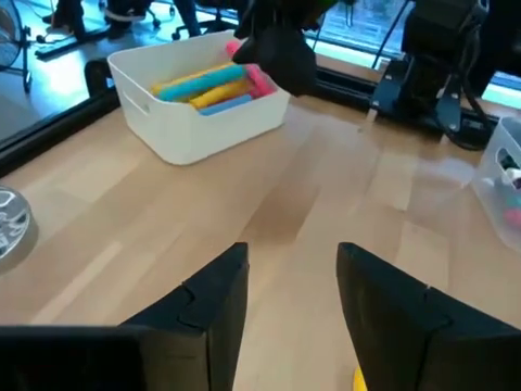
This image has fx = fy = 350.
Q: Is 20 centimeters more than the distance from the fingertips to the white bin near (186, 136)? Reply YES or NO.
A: NO
